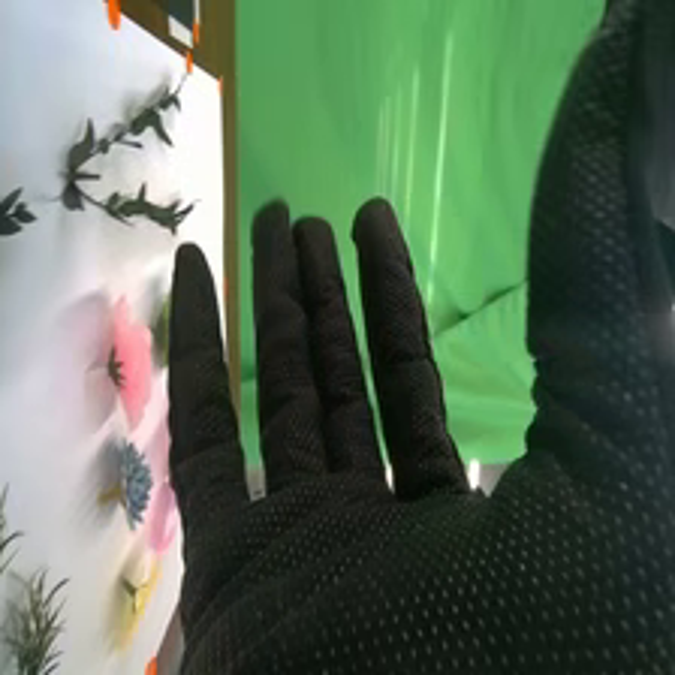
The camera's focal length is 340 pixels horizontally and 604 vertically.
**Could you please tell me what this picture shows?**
A black-gloved hand with its fingers spread is held in front of a green backdrop, beside a white surface decorated with flowers and leafy sprigs.

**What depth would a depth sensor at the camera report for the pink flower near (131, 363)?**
9.0 in.

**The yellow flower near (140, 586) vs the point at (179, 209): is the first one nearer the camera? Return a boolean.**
True

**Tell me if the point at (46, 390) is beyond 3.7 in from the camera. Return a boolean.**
True

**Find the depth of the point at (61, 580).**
7.6 in.

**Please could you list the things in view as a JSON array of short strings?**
["black glove", "green backdrop", "white surface", "pink flowers", "blue-grey flower", "yellow flower", "green leafy sprigs", "brown strip", "orange pieces"]

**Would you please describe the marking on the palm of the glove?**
It is covered in rows of small, pale dots.

